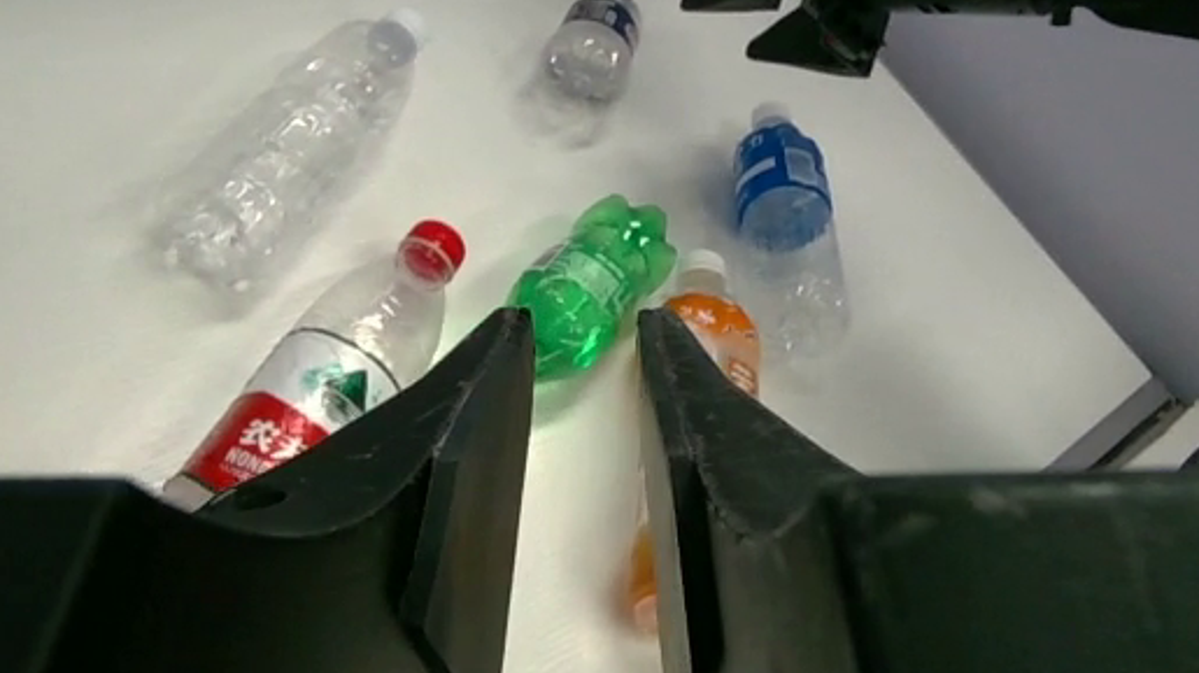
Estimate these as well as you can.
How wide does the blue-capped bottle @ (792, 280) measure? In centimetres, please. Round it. 6
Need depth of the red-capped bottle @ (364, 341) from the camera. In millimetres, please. 396
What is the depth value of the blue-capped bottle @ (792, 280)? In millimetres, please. 594
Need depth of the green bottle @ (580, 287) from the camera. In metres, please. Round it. 0.47
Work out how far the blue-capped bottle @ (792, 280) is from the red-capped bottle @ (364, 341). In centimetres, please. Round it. 30
